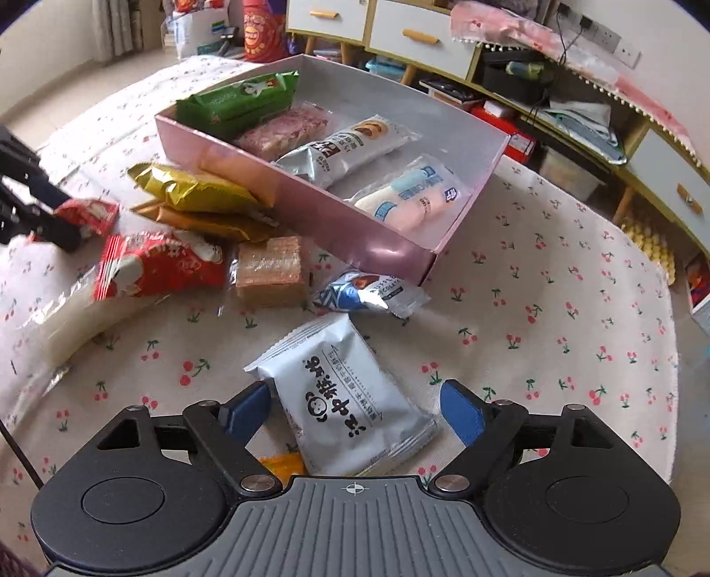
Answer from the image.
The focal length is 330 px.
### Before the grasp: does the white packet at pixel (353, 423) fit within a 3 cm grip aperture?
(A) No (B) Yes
(A)

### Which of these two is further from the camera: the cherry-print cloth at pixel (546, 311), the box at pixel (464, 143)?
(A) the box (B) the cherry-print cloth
(A)

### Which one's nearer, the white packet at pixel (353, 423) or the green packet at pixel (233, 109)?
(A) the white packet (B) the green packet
(A)

